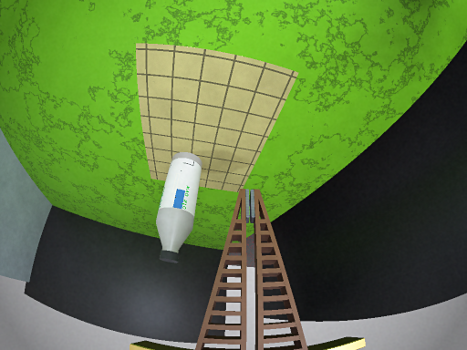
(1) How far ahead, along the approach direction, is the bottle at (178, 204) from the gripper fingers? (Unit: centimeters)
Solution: approx. 7.4cm
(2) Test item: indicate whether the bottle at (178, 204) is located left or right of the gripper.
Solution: left
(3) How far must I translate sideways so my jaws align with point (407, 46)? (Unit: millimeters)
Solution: right 232mm
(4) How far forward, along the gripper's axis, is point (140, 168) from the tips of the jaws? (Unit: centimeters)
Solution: approx. 19.0cm
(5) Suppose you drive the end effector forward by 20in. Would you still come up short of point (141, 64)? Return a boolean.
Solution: false
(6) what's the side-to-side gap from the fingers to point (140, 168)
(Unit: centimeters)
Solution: left 22.6cm
